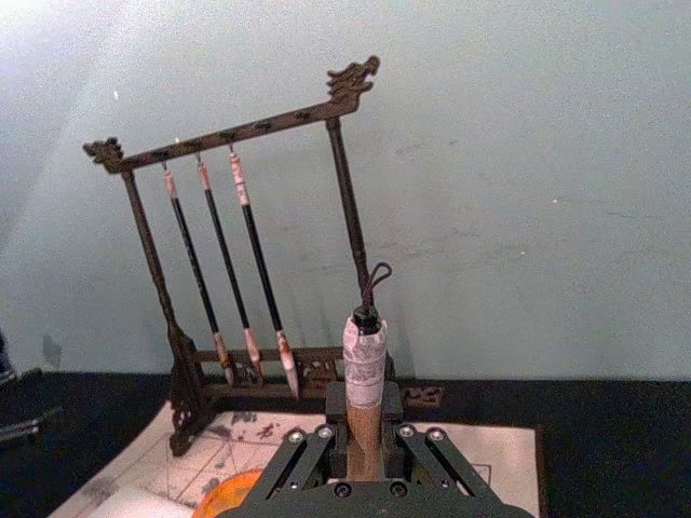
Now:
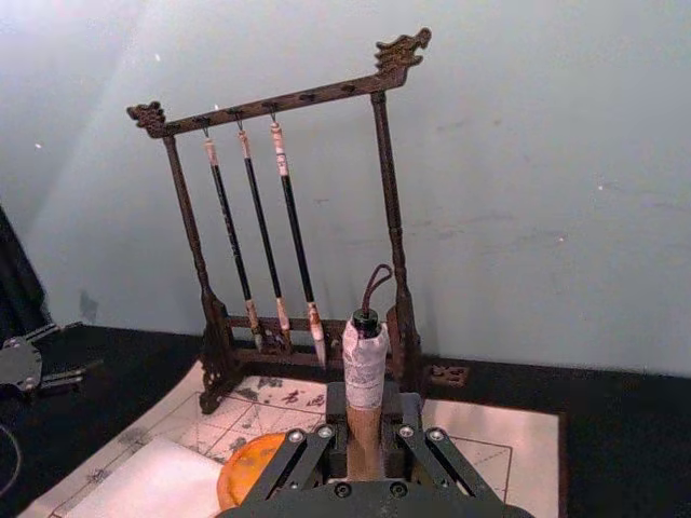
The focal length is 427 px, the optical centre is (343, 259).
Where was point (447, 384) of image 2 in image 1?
[423, 406]
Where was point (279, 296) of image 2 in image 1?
[246, 327]
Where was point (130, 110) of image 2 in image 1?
[86, 147]
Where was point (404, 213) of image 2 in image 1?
[368, 235]
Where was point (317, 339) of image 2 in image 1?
[289, 368]
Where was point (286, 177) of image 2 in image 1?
[247, 206]
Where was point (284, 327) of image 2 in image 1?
[254, 358]
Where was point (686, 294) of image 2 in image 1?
[643, 298]
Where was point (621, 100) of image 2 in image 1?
[565, 117]
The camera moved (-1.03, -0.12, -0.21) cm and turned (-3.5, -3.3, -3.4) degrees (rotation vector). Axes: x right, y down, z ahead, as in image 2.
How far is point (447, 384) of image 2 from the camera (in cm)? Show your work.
In image 1: (423, 406)
Lens distortion: small
Corrected for the turn = (423, 406) rotated by (3.5, 3.3, 3.4) degrees = (439, 384)
Shift in x = 439 − 447 = -8 px, too small to triangulate
Depth by eye ≈ 49.5 cm
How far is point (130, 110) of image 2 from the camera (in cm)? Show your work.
In image 1: (86, 147)
Lens distortion: small
Corrected for the turn = (86, 147) rotated by (3.5, 3.3, 3.4) degrees = (122, 108)
Shift in x = 122 − 130 = -8 px, too small to triangulate
Depth by eye ≈ 47.8 cm
